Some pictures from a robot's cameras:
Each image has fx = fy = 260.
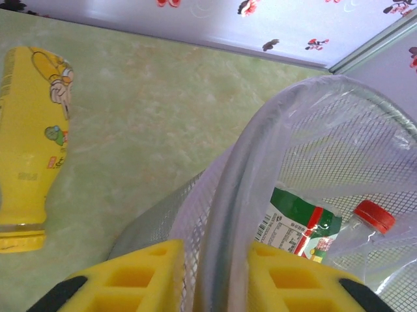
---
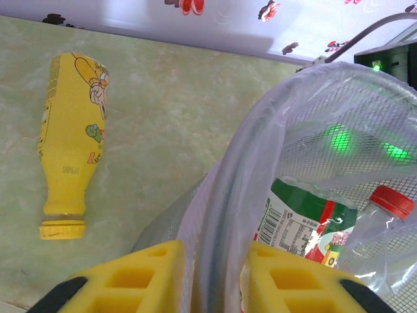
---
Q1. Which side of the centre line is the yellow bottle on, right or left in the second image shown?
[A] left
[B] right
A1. A

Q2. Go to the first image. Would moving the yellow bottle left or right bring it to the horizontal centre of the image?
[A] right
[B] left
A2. A

